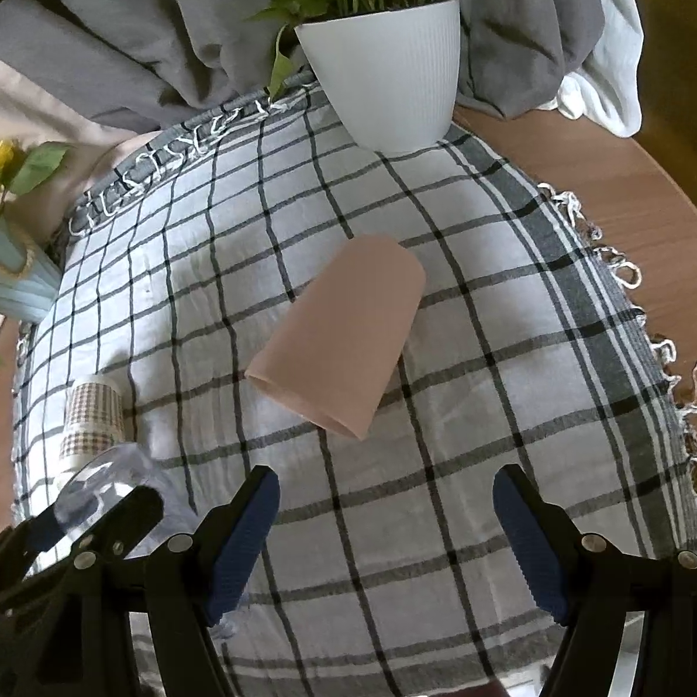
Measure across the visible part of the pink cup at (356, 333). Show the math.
True size ≈ 6.5 cm
Endpoints: (294, 302), (400, 355)
Size in pixels = sqrt((400 - 294)^2 + (355 - 302)^2) = 119 px
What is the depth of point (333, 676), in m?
0.172
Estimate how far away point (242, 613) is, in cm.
19.4
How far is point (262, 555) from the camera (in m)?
0.207
